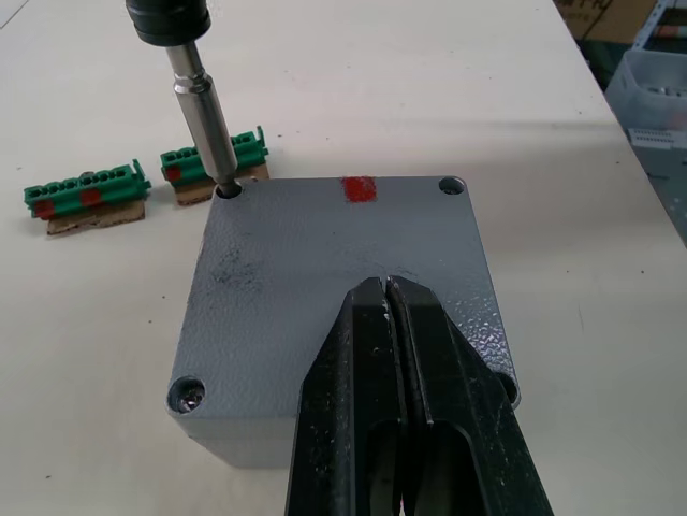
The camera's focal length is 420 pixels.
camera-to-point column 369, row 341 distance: 76 mm
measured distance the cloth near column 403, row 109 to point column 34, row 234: not in the image
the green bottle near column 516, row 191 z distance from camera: green bottle not visible
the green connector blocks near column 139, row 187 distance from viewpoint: 198 mm
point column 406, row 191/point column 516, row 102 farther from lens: point column 516, row 102
